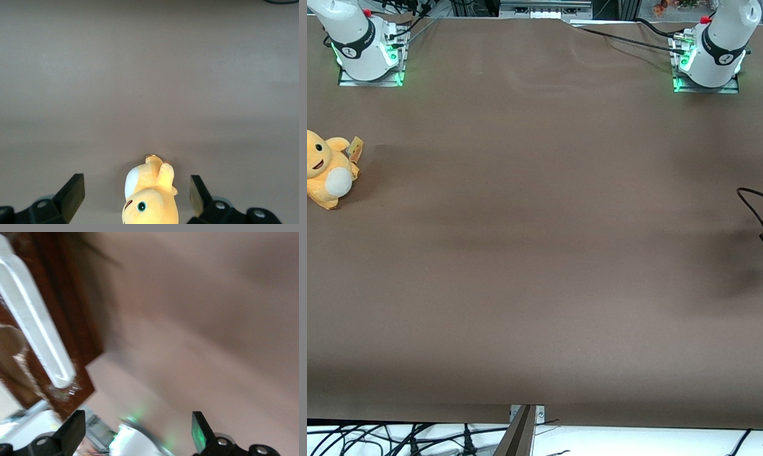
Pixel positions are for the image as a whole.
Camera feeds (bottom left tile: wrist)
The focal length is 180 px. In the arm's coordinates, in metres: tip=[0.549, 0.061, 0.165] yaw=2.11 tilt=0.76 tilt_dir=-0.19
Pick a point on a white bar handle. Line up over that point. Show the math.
White bar handle: pixel (34, 320)
Going straight down, the gripper lands at: (202, 318)
Gap right in the picture ~ -0.188 m
Gap up in the picture ~ 0.013 m
Picture right, in the arm's axes = (cos(yaw), sin(yaw)) = (cos(2.11), sin(2.11)) = (-0.513, 0.858)
Picture up, in the arm's axes = (-sin(yaw), cos(yaw)) = (-0.858, -0.513)
Move = gap right * picture right + gap up * picture up = -0.188 * (-0.513, 0.858) + 0.013 * (-0.858, -0.513) = (0.085, -0.168) m
Target = tip + move = (0.549, 0.061) + (0.085, -0.168) = (0.634, -0.107) m
Distance to move = sqrt(0.085**2 + (-0.168)**2) = 0.188 m
Lined up before the move (within 0.02 m)? 0.188 >= 0.02, so no
